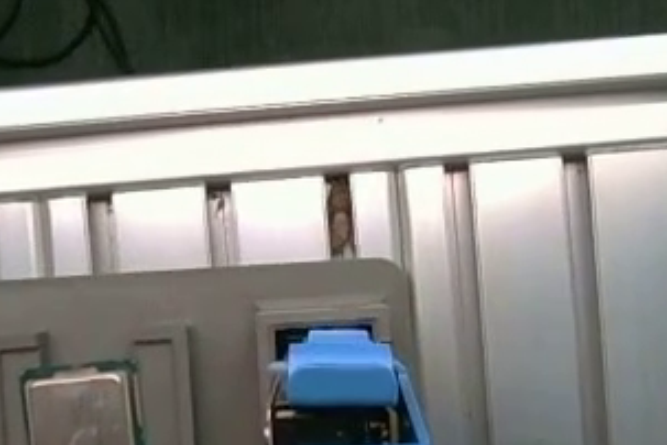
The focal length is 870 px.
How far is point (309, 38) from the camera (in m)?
1.111
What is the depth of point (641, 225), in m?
0.293
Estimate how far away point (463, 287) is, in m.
0.293
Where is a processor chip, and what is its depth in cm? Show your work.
Pixel: (84, 421)
Opposite edges: (29, 429), (139, 418)
Apparent size = √((139 - 29)² + (429 - 418)²) = 111 px
Real size ≈ 3.5 cm
Depth = focal length · real size / apparent size = 870 · 3.5 / 111 = 27.4 cm
